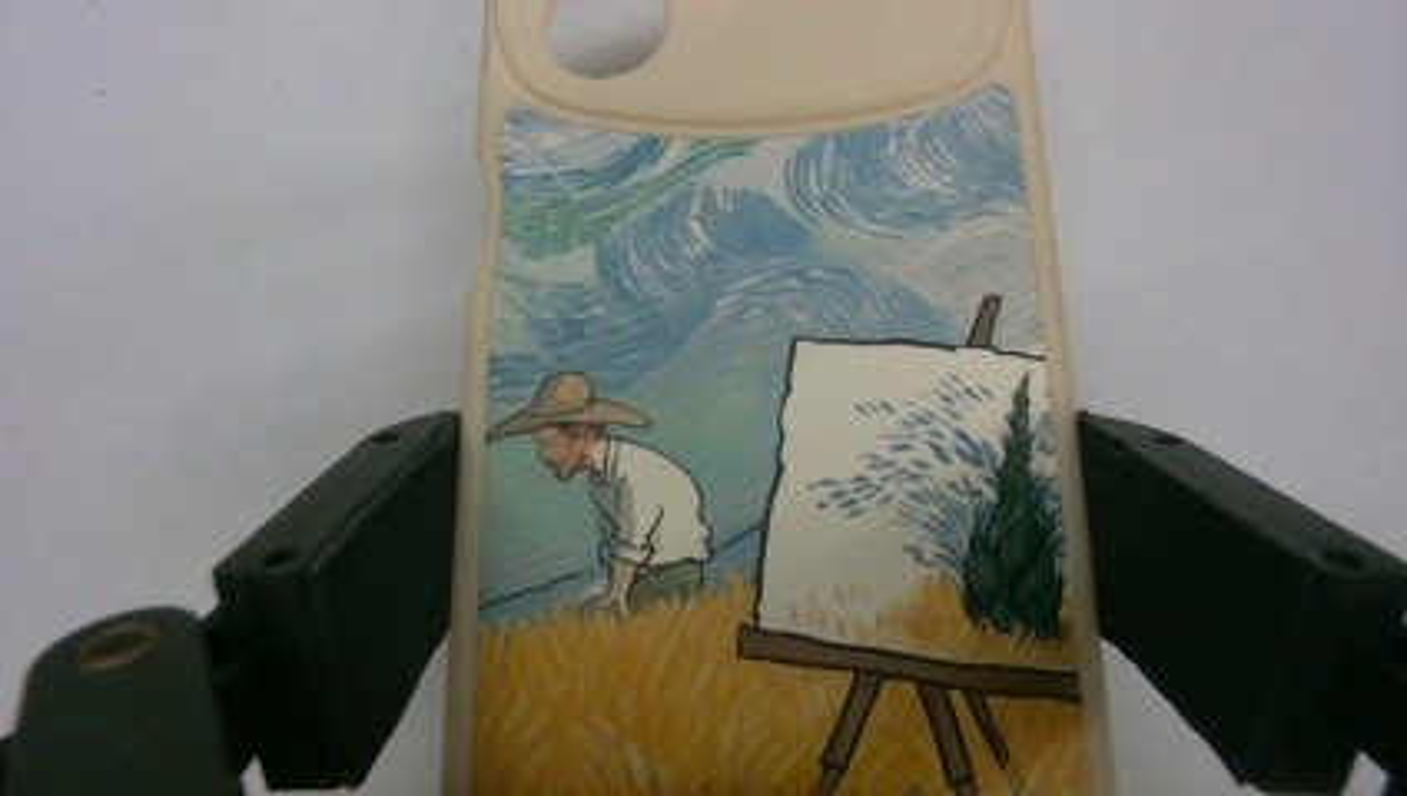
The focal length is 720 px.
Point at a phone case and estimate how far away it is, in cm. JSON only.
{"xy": [764, 412], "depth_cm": 8.4}
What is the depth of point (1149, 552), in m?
0.08
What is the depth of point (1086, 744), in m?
0.08
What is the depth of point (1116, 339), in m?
0.14
